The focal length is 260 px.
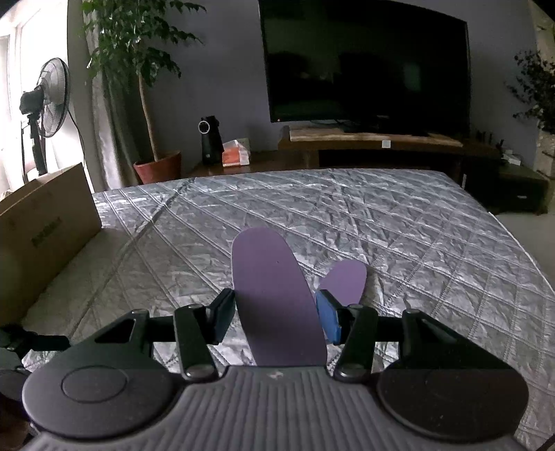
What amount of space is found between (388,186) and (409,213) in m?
0.130

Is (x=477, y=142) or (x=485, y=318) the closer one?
(x=485, y=318)

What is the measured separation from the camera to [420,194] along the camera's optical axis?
1.576ft

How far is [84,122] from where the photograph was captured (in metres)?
1.010

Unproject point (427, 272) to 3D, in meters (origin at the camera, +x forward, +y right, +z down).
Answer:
(0.285, 0.192, 0.044)

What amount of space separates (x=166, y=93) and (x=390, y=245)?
1529 millimetres

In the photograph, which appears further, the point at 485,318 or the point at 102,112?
the point at 102,112

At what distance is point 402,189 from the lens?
502 mm

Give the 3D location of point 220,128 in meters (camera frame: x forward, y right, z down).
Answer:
(1.404, -0.319, -0.634)

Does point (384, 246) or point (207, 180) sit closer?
point (384, 246)

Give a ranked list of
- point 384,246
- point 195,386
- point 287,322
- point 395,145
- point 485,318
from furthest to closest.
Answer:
point 395,145 > point 384,246 > point 485,318 > point 287,322 > point 195,386

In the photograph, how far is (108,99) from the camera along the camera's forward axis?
1010 mm

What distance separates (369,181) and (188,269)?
425 mm

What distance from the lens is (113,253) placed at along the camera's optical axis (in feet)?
1.281

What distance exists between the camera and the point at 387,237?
1.179ft

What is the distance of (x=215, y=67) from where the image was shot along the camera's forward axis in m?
1.215

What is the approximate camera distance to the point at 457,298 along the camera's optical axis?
240 mm

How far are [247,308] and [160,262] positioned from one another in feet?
0.880

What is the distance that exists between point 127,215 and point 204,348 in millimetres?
555

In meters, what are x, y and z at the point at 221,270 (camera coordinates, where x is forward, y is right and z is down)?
(0.333, -0.071, 0.044)

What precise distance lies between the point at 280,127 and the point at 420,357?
4.884ft

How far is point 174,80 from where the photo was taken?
1.249 meters

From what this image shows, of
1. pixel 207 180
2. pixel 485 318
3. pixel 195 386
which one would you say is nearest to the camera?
pixel 195 386
